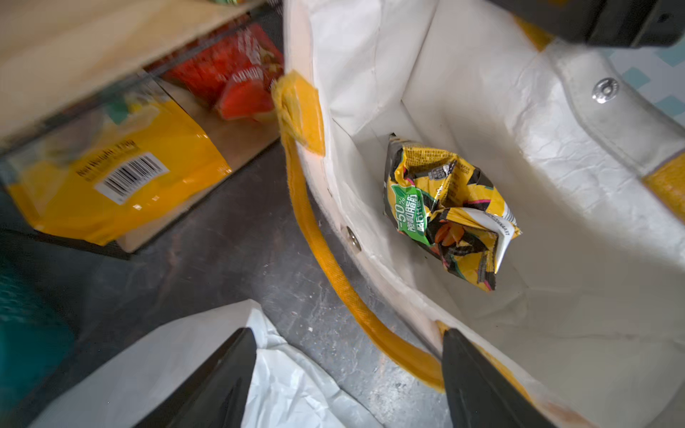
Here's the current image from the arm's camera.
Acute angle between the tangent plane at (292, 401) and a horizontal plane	10°
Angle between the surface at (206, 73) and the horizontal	65°
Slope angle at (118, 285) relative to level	0°
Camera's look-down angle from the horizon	72°
